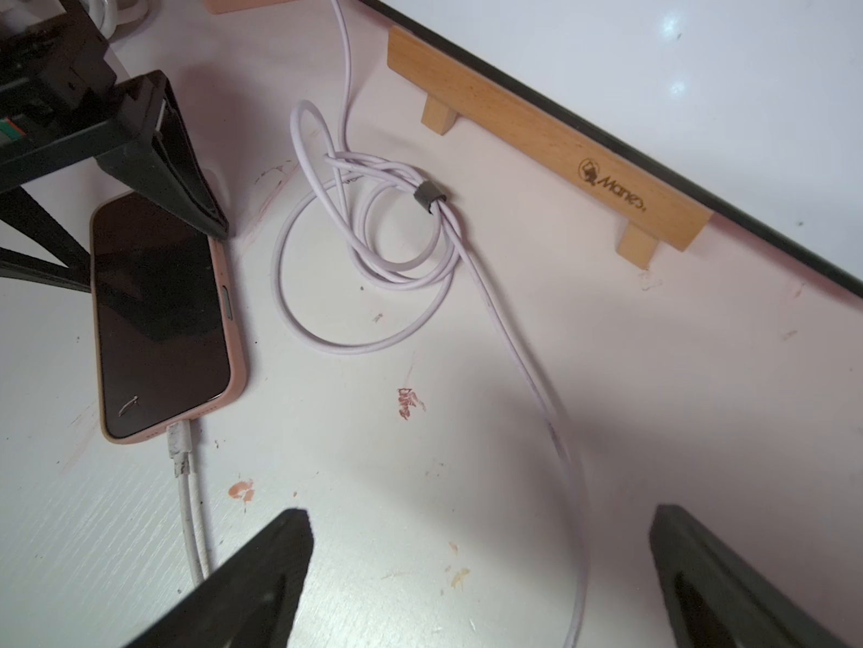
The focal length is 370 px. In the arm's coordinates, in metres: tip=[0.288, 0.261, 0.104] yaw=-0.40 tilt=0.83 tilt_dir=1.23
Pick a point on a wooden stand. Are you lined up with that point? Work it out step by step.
Wooden stand: at (542, 137)
Spot straight below the gripper: (490, 505)
Gap right in the image ~ 0.028 m
Gap up in the image ~ 0.159 m
Image right, in the arm's axes = (cos(yaw), sin(yaw)) = (cos(-0.40), sin(-0.40)) = (0.921, -0.389)
Image up, in the arm's axes = (-sin(yaw), cos(yaw)) = (0.389, 0.921)
Move = gap right * image right + gap up * image up = 0.028 * (0.921, -0.389) + 0.159 * (0.389, 0.921) = (0.088, 0.136) m
Target = tip + move = (0.288, 0.261) + (0.088, 0.136) = (0.376, 0.397) m
Distance to move = sqrt(0.088**2 + 0.136**2) = 0.162 m
Lined up (within 0.02 m)? 0.162 >= 0.02, so no
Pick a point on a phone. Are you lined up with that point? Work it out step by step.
Phone: at (158, 317)
Spot straight below the gripper: (490, 505)
Gap right in the image ~ -0.192 m
Gap up in the image ~ 0.090 m
Image right, in the arm's axes = (cos(yaw), sin(yaw)) = (cos(-0.40), sin(-0.40)) = (0.921, -0.389)
Image up, in the arm's axes = (-sin(yaw), cos(yaw)) = (0.389, 0.921)
Move = gap right * image right + gap up * image up = -0.192 * (0.921, -0.389) + 0.090 * (0.389, 0.921) = (-0.142, 0.158) m
Target = tip + move = (0.288, 0.261) + (-0.142, 0.158) = (0.146, 0.419) m
Distance to move = sqrt((-0.142)**2 + 0.158**2) = 0.212 m
Lined up (within 0.02 m)? 0.212 >= 0.02, so no
